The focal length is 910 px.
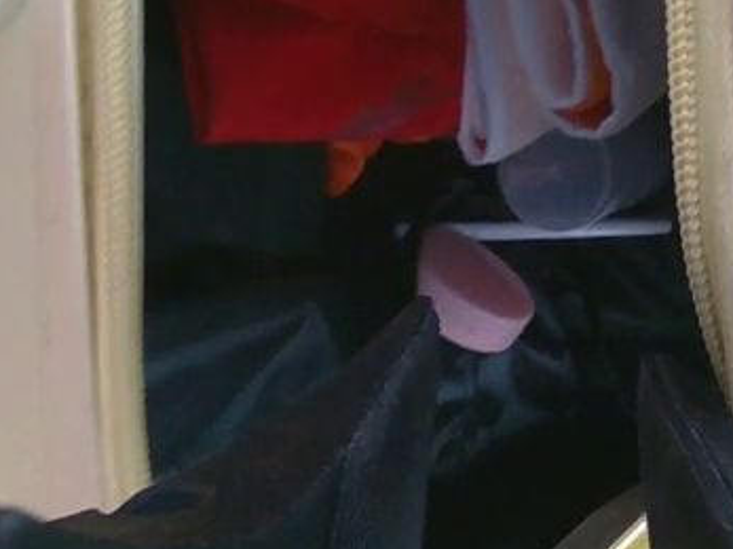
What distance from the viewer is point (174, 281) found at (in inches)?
11.25

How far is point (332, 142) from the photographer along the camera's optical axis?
1.057 ft

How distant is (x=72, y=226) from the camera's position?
15.7 cm

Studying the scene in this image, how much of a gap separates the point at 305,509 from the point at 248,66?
21.3cm

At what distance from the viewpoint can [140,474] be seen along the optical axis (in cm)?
16.4

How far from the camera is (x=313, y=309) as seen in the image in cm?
30.7

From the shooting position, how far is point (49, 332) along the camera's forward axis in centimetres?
16.5

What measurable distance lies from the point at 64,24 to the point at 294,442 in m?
0.086

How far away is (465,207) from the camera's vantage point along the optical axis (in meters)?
0.368

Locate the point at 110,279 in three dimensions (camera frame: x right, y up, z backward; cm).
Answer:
(-4.0, -0.1, -15.7)

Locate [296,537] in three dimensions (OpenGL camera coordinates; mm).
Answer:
(-5, -20, -73)

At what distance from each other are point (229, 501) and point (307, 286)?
22.8 cm

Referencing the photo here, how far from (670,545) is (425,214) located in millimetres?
270

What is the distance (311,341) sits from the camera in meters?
0.303

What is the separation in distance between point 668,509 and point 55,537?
80mm

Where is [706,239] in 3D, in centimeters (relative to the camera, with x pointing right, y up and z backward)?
(4.6, 0.5, -11.7)

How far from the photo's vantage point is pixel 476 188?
366mm

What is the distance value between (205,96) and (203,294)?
5.9 cm
